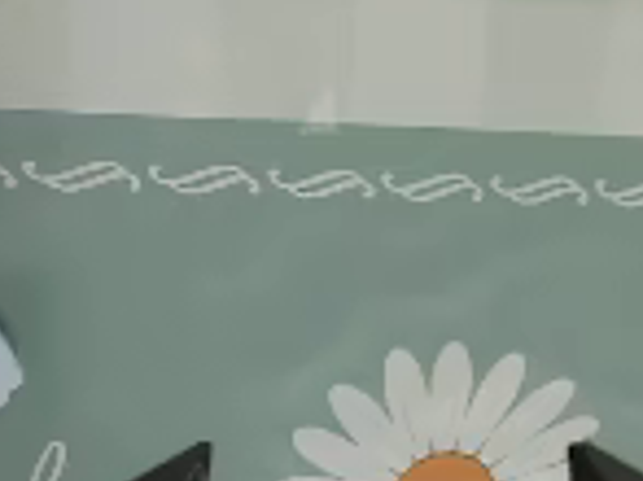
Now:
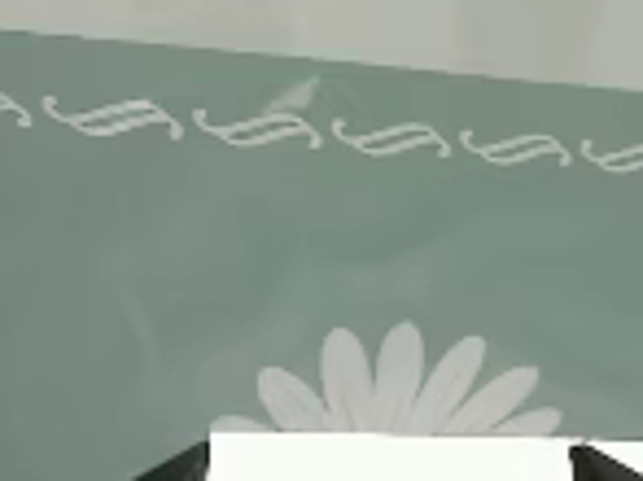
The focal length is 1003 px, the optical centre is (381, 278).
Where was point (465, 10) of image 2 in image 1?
[488, 78]
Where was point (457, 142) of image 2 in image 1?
[488, 187]
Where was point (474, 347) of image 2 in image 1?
[516, 363]
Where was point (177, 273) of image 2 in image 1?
[259, 305]
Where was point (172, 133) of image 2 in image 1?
[252, 190]
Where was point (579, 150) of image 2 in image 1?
[595, 189]
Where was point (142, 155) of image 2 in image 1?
[228, 208]
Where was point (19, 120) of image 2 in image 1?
[131, 185]
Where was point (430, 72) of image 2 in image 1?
[462, 129]
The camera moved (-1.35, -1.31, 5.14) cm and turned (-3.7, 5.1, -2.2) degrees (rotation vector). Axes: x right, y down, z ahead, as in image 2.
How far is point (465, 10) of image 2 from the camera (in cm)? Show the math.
Same point in image 1: (488, 78)
Lens distortion: small
With the camera's turn undone = (488, 78) rotated by (3.7, -5.1, 2.2) degrees = (408, 14)
Disparity in x = 408 - 465 = -57 px
Pixels from centre = 408 - 381 = 27 px
Depth = (focal length * move right - pixels from centre * move ahead) / disparity = (1003 * (-1.35) - 27 * 5.14) / (-57) = (-1354.05 - 138.78) / (-57) = -1492.83 / (-57) = 26.2 cm
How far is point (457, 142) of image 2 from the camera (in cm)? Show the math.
Same point in image 1: (488, 187)
Lens distortion: small
With the camera's turn undone = (488, 187) rotated by (3.7, -5.1, 2.2) degrees = (403, 124)
Disparity in x = 403 - 457 = -54 px
Pixels from centre = 403 - 381 = 22 px
Depth = (focal length * move right - pixels from centre * move ahead) / disparity = (1003 * (-1.35) - 22 * 5.14) / (-54) = (-1354.05 - 113.08) / (-54) = -1467.13 / (-54) = 27.2 cm
